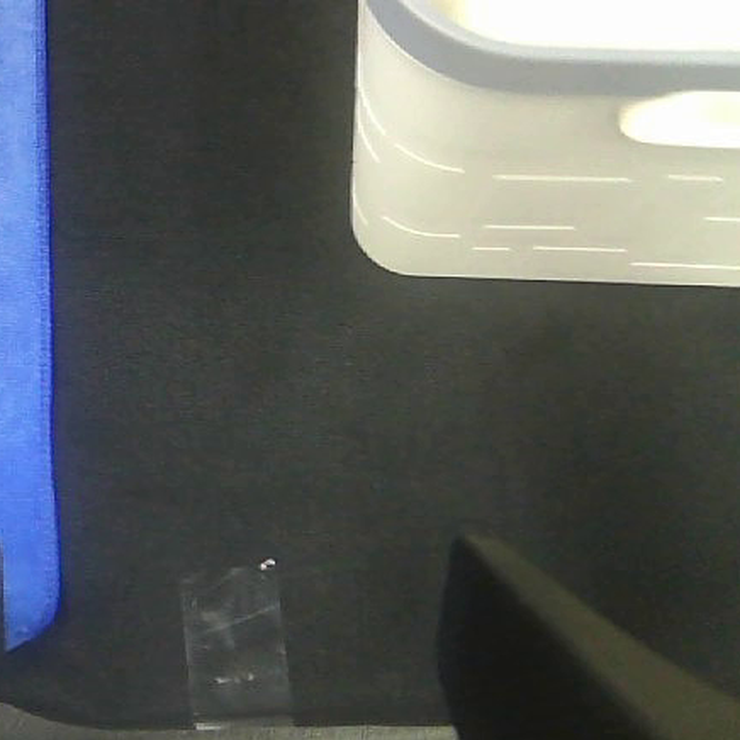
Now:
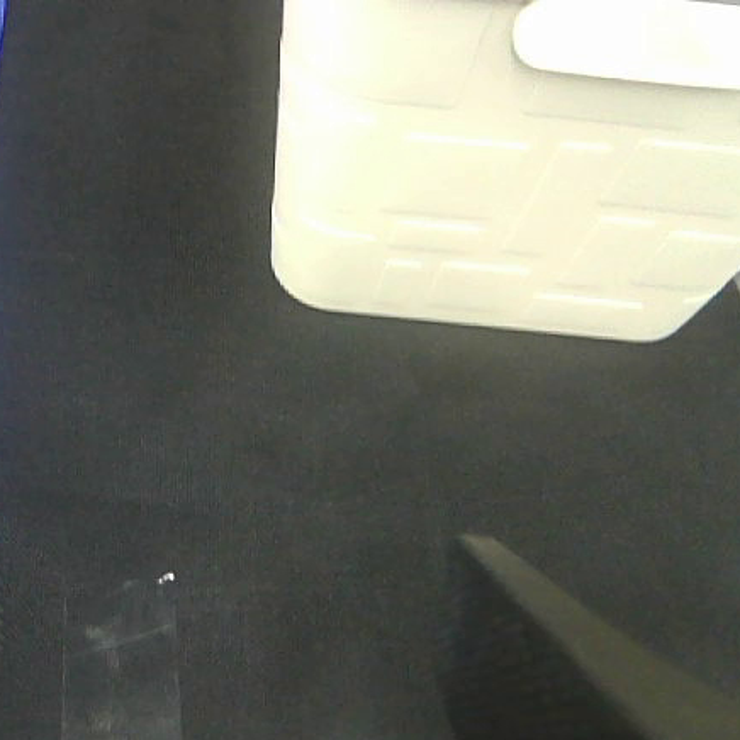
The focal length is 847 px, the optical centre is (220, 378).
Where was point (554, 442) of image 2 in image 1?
[638, 404]
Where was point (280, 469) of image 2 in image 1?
[368, 450]
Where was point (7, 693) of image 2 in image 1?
[144, 672]
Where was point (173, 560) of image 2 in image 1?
[273, 546]
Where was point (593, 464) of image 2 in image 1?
[677, 425]
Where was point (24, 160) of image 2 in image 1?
[88, 120]
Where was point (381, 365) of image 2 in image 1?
[464, 331]
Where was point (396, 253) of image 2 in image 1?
[481, 244]
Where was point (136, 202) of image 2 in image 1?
[207, 161]
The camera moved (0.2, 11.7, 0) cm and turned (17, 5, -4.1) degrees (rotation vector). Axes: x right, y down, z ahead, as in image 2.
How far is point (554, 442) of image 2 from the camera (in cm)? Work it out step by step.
Match in image 1: (638, 404)
Lens distortion: small
Corrected for the turn = (638, 404) rotated by (-17, -5, 4.1) degrees = (559, 688)
Shift in y = 688 − 442 = 246 px
Pixels from centre = 688 − 378 = 310 px
Depth = (focal length × move down − pixels from centre × move ahead) ÷ shift = (847 × 11.7 − 310 × 0) ÷ 246 = (9909.9 − 0) ÷ 246 = 9909.9 ÷ 246 = 40.3 cm
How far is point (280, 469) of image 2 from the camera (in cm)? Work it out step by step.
Match in image 1: (368, 450)
Lens distortion: small
Corrected for the turn = (368, 450) rotated by (-17, -5, 4.1) degrees = (285, 724)
Shift in y = 724 − 469 = 255 px
Pixels from centre = 724 − 378 = 346 px
Depth = (focal length × move down − pixels from centre × move ahead) ÷ shift = (847 × 11.7 − 346 × 0) ÷ 255 = (9909.9 − 0) ÷ 255 = 9909.9 ÷ 255 = 38.9 cm
